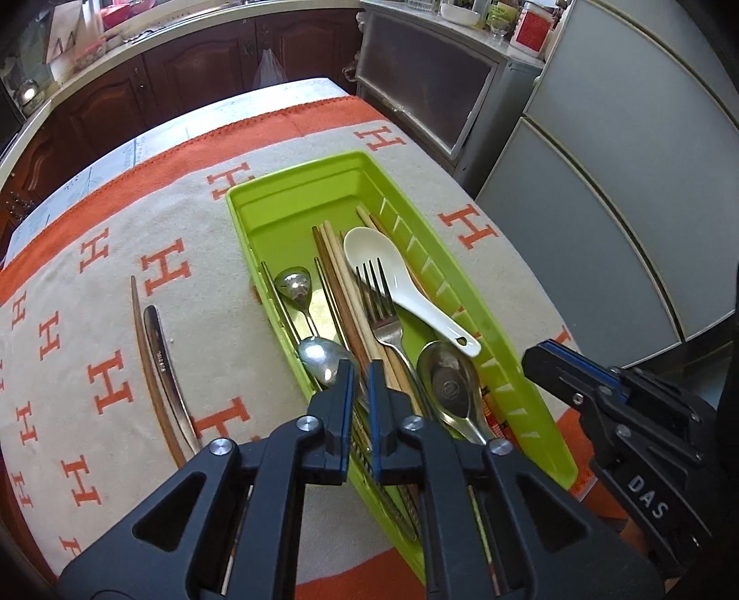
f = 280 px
Between the small metal spoon at x=295, y=288 and the white ceramic spoon at x=397, y=281, the distance is 72 mm.
By my estimate, the small metal spoon at x=295, y=288 is 195 mm from the camera.
The estimated depth of the chopstick at x=148, y=364 from the camera is 162 mm.
Between the spot at x=342, y=507 and the white ceramic spoon at x=397, y=281, the nearer to the camera turns out to be the spot at x=342, y=507.
The fork at x=383, y=304 sits 189 mm from the camera.
